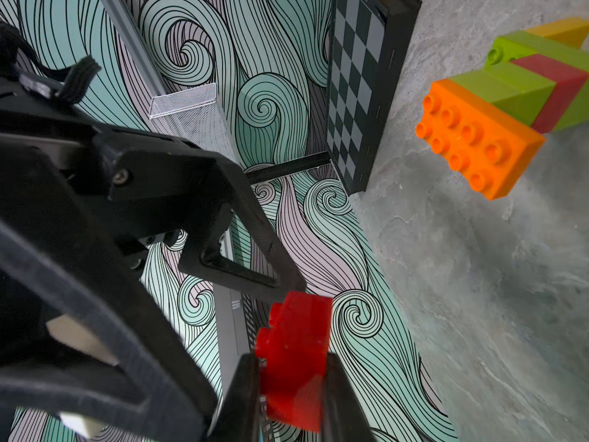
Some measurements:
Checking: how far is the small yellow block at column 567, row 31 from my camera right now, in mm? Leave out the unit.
159
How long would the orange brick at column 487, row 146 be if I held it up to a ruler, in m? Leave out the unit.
0.061
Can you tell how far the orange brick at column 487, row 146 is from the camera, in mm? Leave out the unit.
120
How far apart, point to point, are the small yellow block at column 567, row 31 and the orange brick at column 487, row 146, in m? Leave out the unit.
0.120
